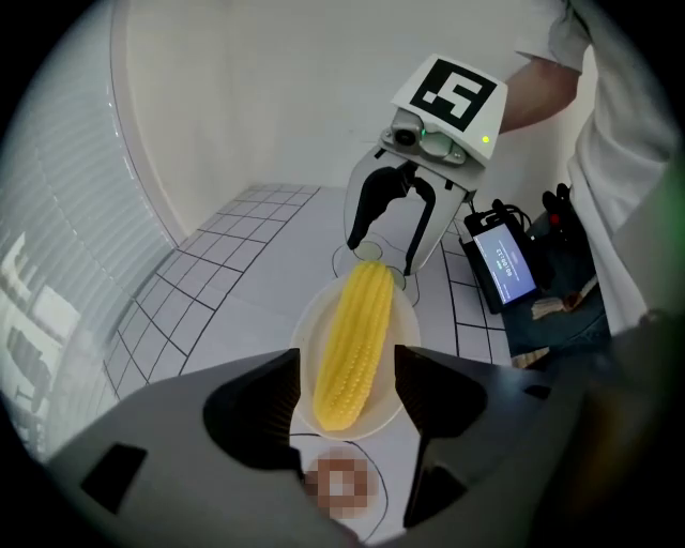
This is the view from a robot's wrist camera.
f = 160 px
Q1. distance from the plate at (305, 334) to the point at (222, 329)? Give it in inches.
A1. 4.1 inches

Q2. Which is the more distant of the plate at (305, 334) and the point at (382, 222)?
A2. The point at (382, 222)

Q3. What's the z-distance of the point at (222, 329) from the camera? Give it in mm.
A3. 158 millimetres

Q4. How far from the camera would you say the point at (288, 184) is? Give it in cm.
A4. 42.4 centimetres

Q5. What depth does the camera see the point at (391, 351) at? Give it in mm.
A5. 146 millimetres

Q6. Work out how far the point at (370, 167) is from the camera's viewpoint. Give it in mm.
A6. 139 millimetres

